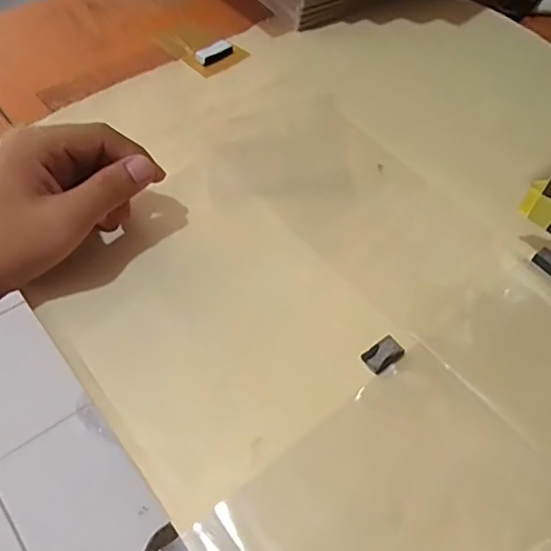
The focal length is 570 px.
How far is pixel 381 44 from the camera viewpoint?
510 millimetres

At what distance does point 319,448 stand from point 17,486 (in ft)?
3.442

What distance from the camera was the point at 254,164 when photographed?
1.347ft

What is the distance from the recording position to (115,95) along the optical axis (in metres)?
0.451

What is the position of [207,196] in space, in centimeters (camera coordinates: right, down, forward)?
(-4.7, -5.4, 39.2)

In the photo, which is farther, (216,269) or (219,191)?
(219,191)

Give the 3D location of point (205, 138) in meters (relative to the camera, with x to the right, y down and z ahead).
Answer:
(-0.052, -0.102, 0.423)

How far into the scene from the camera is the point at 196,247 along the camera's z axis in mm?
366

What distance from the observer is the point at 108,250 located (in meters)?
0.361

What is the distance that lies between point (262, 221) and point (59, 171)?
0.426ft

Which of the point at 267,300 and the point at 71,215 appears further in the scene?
the point at 267,300

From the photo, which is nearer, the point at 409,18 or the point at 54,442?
the point at 409,18

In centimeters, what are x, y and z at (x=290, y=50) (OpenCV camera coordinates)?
(1.4, -19.8, 50.4)

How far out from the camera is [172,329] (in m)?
0.328

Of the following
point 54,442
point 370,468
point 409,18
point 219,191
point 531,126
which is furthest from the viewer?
point 54,442

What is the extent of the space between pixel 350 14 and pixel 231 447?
43.2 centimetres

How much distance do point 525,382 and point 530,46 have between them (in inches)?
12.77

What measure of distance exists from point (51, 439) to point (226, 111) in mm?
973

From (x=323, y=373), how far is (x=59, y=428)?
3.395 feet

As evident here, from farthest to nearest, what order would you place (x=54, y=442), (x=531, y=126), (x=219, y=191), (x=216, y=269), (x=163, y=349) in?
(x=54, y=442), (x=531, y=126), (x=219, y=191), (x=216, y=269), (x=163, y=349)

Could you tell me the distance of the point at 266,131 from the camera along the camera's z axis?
431 mm

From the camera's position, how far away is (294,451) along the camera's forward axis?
0.293 m

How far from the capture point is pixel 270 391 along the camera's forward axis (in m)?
0.310
